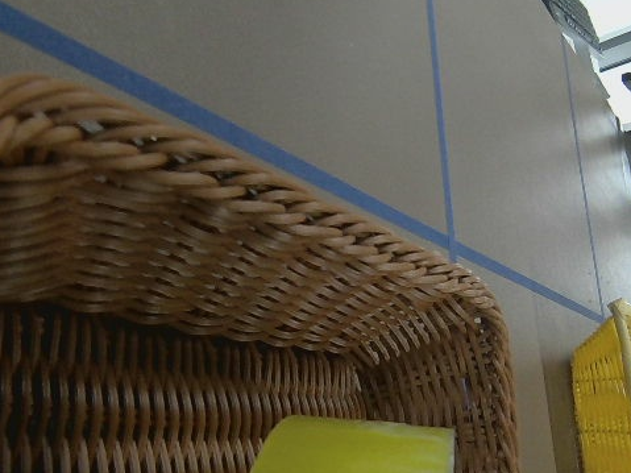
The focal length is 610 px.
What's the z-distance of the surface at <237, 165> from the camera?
That's 16.4 centimetres.
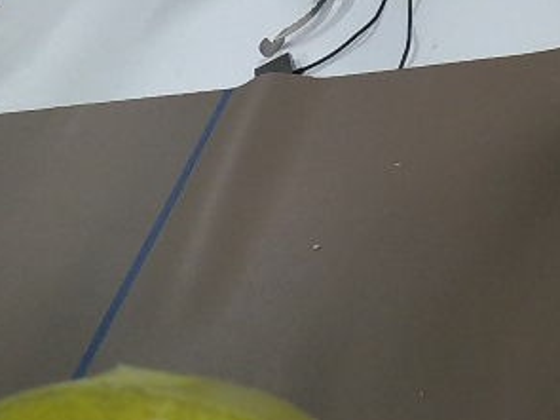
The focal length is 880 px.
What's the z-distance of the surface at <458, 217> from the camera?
That's 55.2 centimetres.
